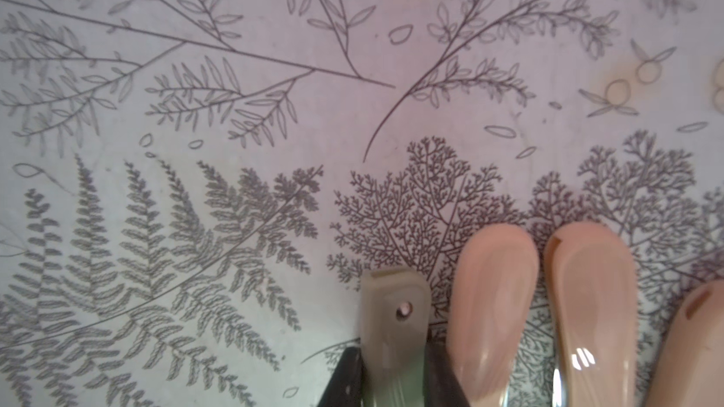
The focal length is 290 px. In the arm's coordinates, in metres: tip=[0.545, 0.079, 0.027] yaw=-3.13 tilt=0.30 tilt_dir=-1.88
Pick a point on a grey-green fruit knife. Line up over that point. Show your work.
Grey-green fruit knife: pixel (393, 309)
Going straight down, the gripper lands at: (393, 369)
Error right in the image: about -0.002 m
Error up in the image: about 0.025 m
Image right, in the arm's axes = (cos(yaw), sin(yaw)) = (cos(-3.13), sin(-3.13)) = (-1.000, -0.012)
Image up, in the arm's axes = (-sin(yaw), cos(yaw)) = (0.012, -1.000)
Move = error right * image right + error up * image up = -0.002 * (-1.000, -0.012) + 0.025 * (0.012, -1.000) = (0.002, -0.025) m
New position = tip + move = (0.545, 0.079) + (0.002, -0.025) = (0.547, 0.054) m
Length of the move = sqrt(0.002^2 + (-0.025)^2) = 0.025 m
Lined up before the move (within 0.02 m)? 0.025 >= 0.02, so no
